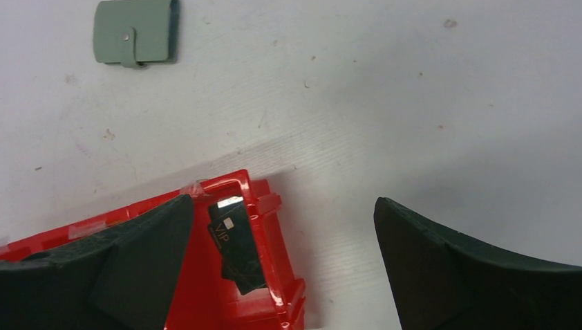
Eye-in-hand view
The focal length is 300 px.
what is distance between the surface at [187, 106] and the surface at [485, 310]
My estimate is 34.0cm.

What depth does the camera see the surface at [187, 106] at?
It's about 34.7cm away.

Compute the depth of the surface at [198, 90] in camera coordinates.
It's about 34.3cm away.

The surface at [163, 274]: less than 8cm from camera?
no

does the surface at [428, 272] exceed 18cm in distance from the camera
no

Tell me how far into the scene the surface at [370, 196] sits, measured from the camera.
The camera is 29.7cm from the surface at [370, 196].

